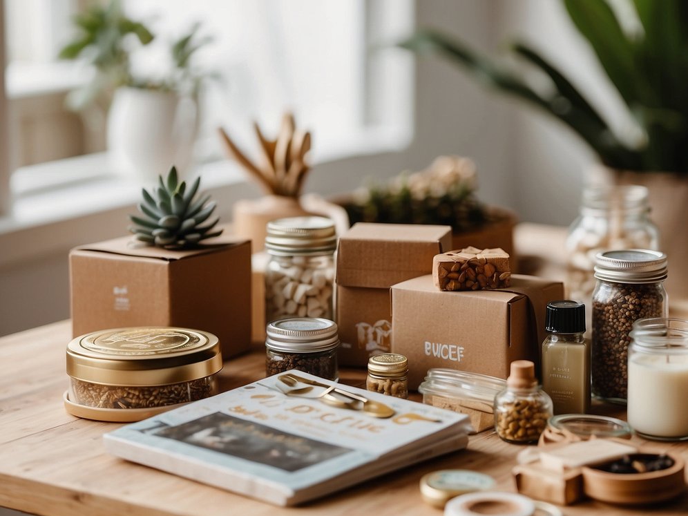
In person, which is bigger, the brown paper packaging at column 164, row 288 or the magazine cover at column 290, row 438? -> magazine cover
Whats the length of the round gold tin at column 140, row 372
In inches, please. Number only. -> 4.3
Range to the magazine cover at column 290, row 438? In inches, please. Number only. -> 40.1
